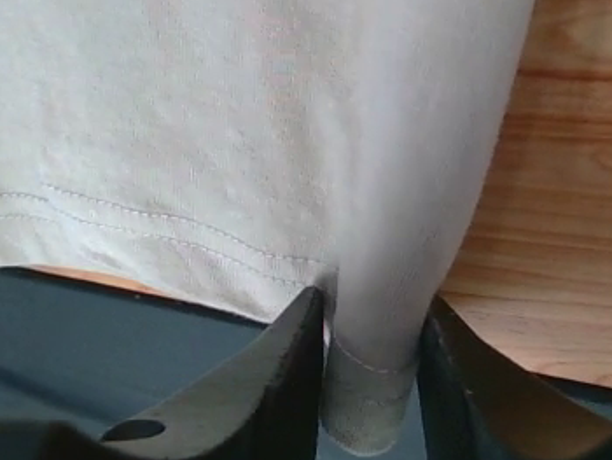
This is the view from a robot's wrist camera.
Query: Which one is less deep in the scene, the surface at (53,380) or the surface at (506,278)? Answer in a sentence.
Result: Between the surface at (53,380) and the surface at (506,278), the one that comes first in depth is the surface at (506,278).
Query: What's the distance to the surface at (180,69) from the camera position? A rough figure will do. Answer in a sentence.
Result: Along the camera's viewing axis, the surface at (180,69) is 5 inches out.
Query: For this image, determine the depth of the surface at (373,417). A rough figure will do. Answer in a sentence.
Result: The camera sees the surface at (373,417) at a depth of 5 inches.
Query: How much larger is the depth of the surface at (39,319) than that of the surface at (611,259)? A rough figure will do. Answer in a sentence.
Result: From the viewpoint, the surface at (39,319) is farther than the surface at (611,259) by approximately 5 inches.
